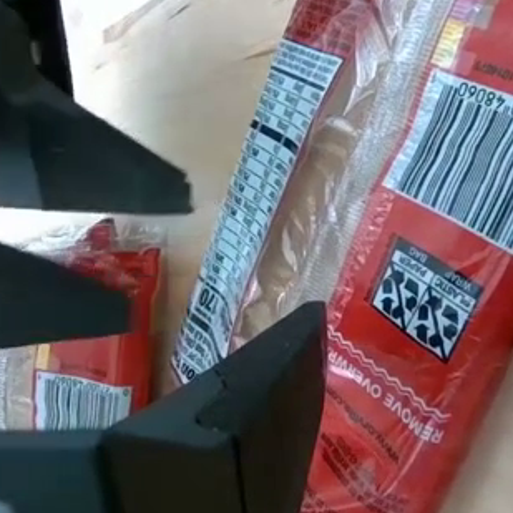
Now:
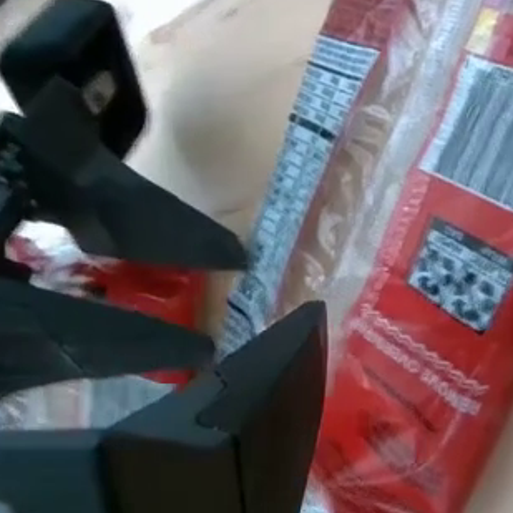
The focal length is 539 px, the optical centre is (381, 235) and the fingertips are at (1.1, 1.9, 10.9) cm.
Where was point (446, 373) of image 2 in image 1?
[409, 399]
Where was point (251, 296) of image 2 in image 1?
[212, 309]
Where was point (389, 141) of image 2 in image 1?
[353, 156]
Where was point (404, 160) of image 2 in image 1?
[368, 176]
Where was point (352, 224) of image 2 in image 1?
[316, 240]
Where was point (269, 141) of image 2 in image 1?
[227, 145]
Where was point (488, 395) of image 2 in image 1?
[451, 423]
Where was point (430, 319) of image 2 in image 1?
[394, 344]
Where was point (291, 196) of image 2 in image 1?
[252, 207]
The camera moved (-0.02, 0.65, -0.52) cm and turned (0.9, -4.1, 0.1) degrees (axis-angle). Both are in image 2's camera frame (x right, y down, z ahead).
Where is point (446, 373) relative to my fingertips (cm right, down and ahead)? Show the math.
Same point in image 1: (409, 399)
Lens distortion: small
Without the rotation = (409, 399) rotated by (-0.9, 4.1, -0.1) degrees = (448, 409)
Parallax in y = 409 − 373 = 36 px
Pixels from centre = 409 − 235 = 174 px
Depth = (focal length × move down − pixels from centre × move ahead) / parallax = (539 × 0.65 − 174 × (-0.52)) / 36 = (350.35 − (-90.48)) / 36 = 440.83 / 36 = 12.2 cm
Right of the camera = (x − centre x) × depth / focal length = (446 − 381) × 12.2 / 539 = 1.5 cm
Down from the camera = (y − centre y) × depth / focal length = (373 − 235) × 12.2 / 539 = 3.1 cm
Offset = (right, down, depth) − fingertips = (1.5, 3.1, 12.2) − (1.1, 1.9, 10.9) = (0.4, 1.2, 1.3) cm
If I closed now, would that point be between the fingertips? maybe
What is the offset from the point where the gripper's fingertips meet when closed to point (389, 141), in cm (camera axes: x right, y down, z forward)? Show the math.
Same point in image 1: (353, 156)
Lens distortion: small
Without the rotation = (353, 156) rotated by (-0.9, 4.1, -0.1) degrees = (391, 165)
Parallax in y = 165 − 141 = 24 px
Pixels from centre = 165 − 235 = -70 px
Depth = (focal length × move down − pixels from centre × move ahead) / parallax = (539 × 0.65 − (-70) × (-0.52)) / 24 = (350.35 − 36.4) / 24 = 313.95 / 24 = 13.1 cm
Right of the camera = (x − centre x) × depth / focal length = (389 − 381) × 13.1 / 539 = 0.2 cm
Down from the camera = (y − centre y) × depth / focal length = (141 − 235) × 13.1 / 539 = -2.3 cm
Offset = (right, down, depth) − fingertips = (0.2, -2.3, 13.1) − (1.1, 1.9, 10.9) = (-0.9, -4.2, 2.2) cm
If I closed now, would that point be between the fingertips? no
